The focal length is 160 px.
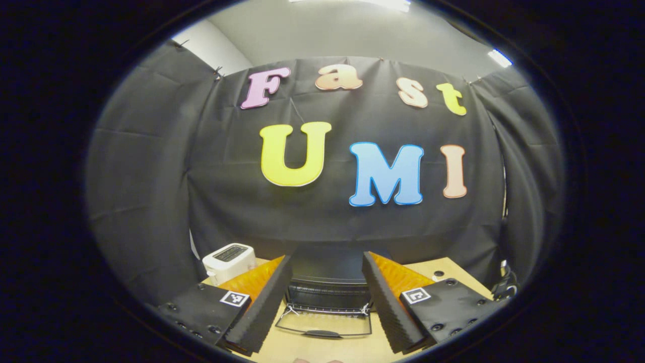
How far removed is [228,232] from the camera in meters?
0.77

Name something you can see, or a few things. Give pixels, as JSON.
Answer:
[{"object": "electric oven", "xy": [327, 290]}]

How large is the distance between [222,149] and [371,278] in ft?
3.06

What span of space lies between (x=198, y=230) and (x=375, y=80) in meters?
1.45

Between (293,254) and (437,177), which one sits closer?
(293,254)

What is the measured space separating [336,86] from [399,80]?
364 mm

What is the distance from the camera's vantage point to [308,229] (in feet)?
2.40

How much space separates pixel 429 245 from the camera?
0.67 m

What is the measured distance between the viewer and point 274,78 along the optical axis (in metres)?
0.74

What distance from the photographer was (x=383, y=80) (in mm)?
660

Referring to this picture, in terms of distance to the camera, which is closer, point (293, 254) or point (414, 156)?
point (293, 254)

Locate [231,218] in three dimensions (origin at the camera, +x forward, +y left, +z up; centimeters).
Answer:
(75.9, 50.4, -20.3)

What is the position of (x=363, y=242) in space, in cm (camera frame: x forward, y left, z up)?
(71.7, -19.2, -31.5)

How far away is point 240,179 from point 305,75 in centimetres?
75.0

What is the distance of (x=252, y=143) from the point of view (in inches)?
29.40

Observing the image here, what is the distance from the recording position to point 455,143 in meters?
0.64

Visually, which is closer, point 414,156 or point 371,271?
point 371,271

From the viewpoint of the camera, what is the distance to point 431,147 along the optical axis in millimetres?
658
